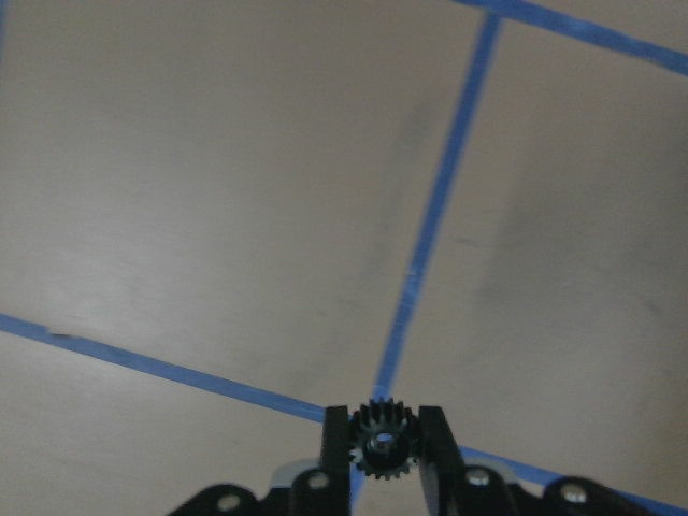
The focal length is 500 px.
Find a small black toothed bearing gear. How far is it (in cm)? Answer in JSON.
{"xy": [385, 435], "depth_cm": 14.2}
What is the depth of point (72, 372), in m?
0.29
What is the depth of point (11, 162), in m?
0.27
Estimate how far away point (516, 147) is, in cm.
26.1
